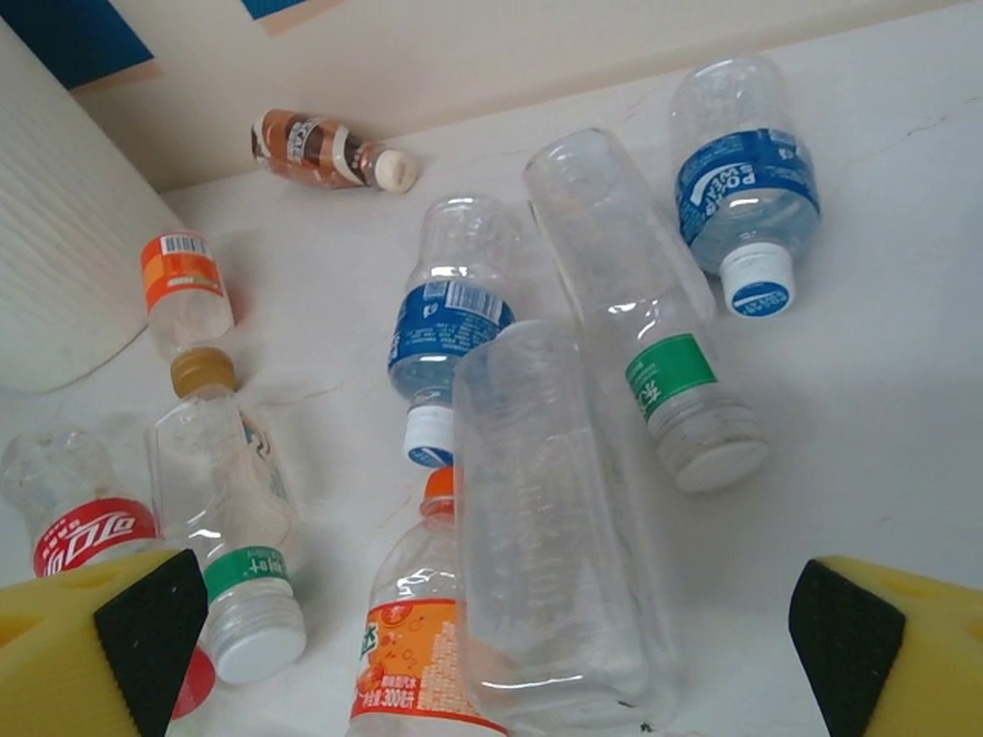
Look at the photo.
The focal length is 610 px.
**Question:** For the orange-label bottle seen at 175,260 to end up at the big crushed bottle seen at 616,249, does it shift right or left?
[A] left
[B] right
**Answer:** B

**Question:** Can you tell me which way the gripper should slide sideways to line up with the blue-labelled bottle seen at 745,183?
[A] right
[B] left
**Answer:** A

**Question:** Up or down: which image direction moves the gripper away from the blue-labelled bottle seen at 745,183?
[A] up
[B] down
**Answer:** B

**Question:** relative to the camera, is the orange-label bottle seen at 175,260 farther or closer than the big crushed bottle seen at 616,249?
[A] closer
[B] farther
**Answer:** B

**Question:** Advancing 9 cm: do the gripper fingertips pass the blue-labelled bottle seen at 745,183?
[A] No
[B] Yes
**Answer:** A

